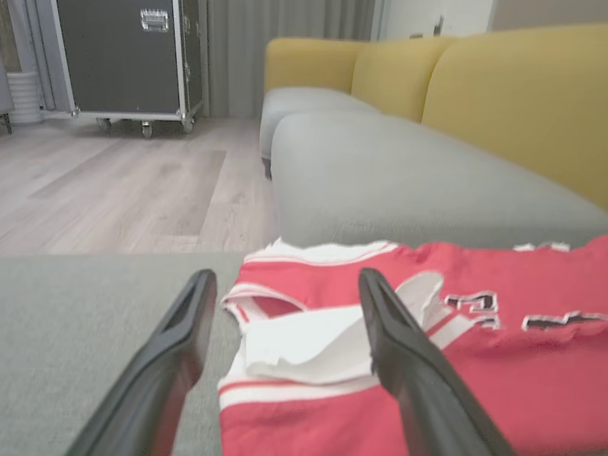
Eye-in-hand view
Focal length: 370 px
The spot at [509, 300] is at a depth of 29 cm.
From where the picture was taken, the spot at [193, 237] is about 117 cm away.
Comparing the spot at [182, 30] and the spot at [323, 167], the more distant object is the spot at [182, 30].
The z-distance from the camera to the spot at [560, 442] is 17 cm.
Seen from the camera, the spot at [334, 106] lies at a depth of 176 cm.
